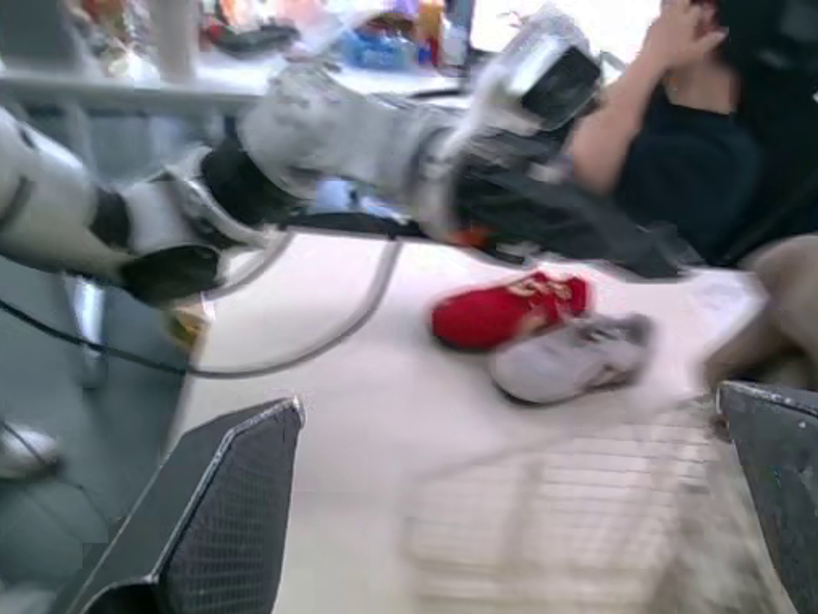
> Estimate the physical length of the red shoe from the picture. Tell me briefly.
close to 16.4 cm
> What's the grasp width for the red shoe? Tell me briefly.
It measures about 5.7 cm.
